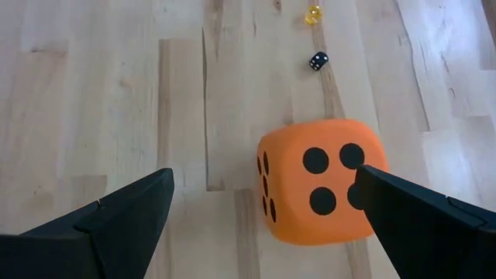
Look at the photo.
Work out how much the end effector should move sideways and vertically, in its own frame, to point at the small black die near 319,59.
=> 63 mm right; 41 mm up
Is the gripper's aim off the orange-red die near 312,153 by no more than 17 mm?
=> no
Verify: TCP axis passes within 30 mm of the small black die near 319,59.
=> no
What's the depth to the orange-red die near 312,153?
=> 161 mm
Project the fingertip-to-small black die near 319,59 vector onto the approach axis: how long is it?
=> 169 mm
